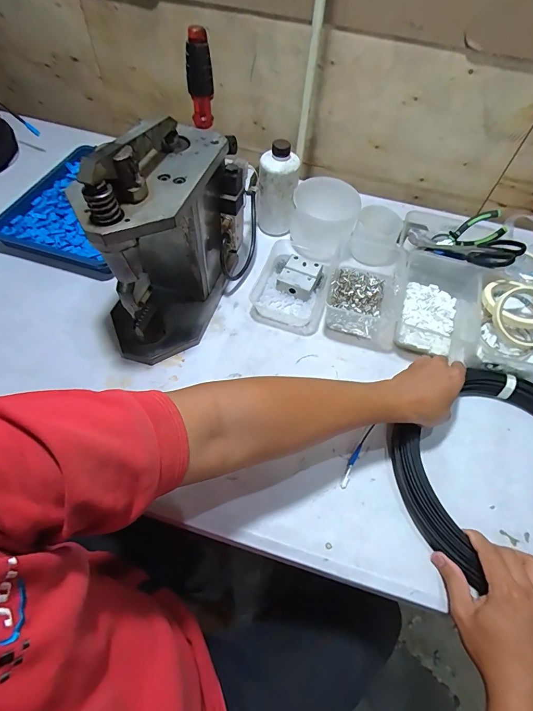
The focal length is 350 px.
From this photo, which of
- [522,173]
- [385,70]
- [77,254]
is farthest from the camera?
[522,173]

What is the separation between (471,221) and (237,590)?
1052 mm

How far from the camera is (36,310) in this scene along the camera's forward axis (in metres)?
0.601

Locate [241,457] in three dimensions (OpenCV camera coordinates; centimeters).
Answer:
(-2.3, 9.6, 33.0)

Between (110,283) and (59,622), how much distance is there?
519mm

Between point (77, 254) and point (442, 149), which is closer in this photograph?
point (77, 254)

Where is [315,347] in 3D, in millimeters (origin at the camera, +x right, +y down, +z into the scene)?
(81, -13, 575)

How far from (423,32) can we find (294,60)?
0.782 feet

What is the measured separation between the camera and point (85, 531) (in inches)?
10.80

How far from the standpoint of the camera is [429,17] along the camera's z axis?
61.1 centimetres

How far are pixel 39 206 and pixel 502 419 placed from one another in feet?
2.882

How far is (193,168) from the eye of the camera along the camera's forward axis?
1.428 feet

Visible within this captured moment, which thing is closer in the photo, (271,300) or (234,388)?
(234,388)

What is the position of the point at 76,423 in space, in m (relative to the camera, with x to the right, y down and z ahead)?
(-0.134, 0.048, 0.249)

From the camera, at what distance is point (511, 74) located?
64.3 cm

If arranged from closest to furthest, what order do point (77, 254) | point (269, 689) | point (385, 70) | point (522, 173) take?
point (269, 689), point (77, 254), point (385, 70), point (522, 173)

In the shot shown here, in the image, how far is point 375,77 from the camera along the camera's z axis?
717 millimetres

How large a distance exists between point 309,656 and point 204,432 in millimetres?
405

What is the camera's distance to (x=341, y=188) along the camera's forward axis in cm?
63.2

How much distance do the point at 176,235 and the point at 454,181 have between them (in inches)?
28.11

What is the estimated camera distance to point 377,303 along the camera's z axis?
61.8 centimetres

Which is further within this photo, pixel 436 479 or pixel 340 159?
pixel 340 159

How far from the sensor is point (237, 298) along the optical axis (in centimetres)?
62.8
